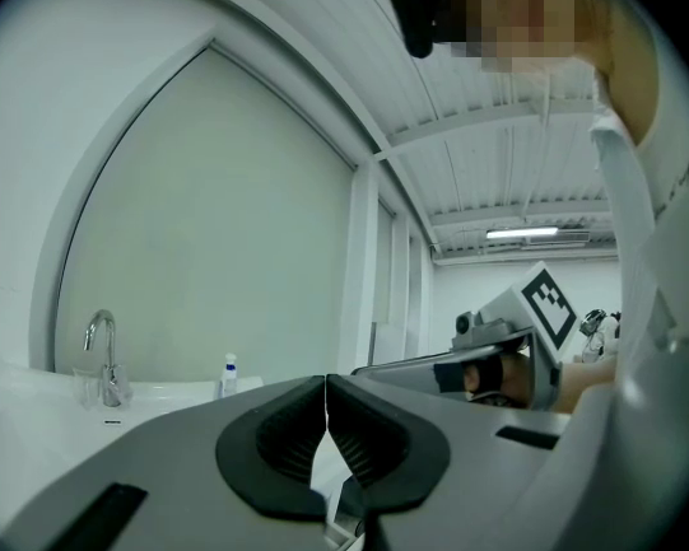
Length of the straight line joining the surface at (219,252) and the surface at (369,169)? Give it in metres. approximately 1.47 metres
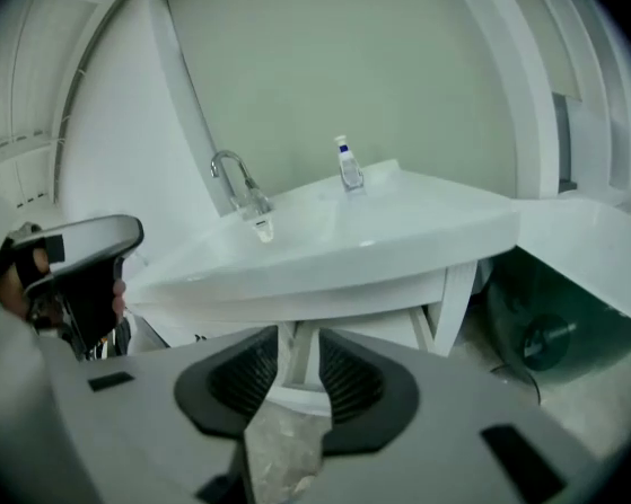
Length of the straight line joining the surface at (450,184) and the surface at (252,96)? Give it in metres. approximately 0.83 metres
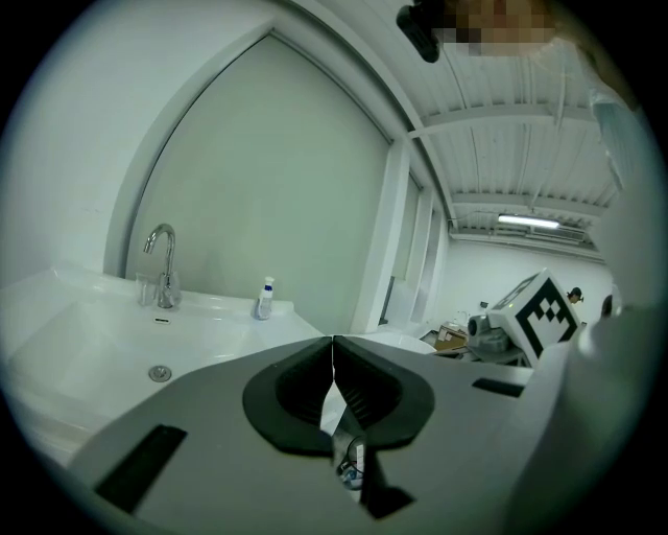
Length of the straight line joining the surface at (446,241) and the surface at (225,218)? Give it in metres. approximately 3.66 metres
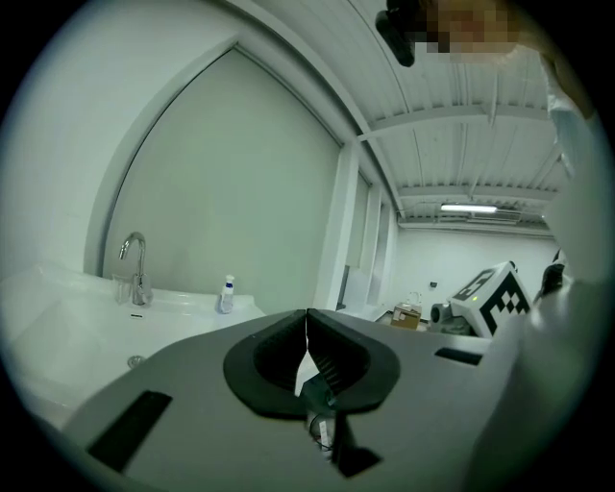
Length of the straight line joining the surface at (403,178) and the surface at (404,210)? Give it in metres. approximately 1.06 metres
